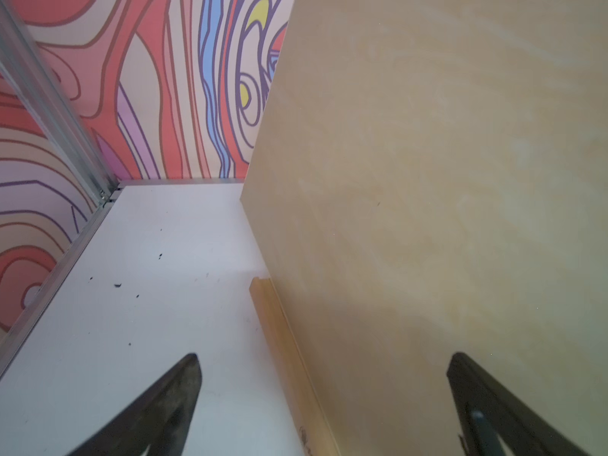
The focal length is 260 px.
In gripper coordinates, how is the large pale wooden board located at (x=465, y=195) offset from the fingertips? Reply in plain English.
Head 2.6 inches to the right, 1.8 inches up and 2.0 inches forward.
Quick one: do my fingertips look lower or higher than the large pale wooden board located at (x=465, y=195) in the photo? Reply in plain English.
The fingertips are lower in the photo.
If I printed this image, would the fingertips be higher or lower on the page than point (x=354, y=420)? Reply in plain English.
In the image, the fingertips appear higher than point (x=354, y=420).
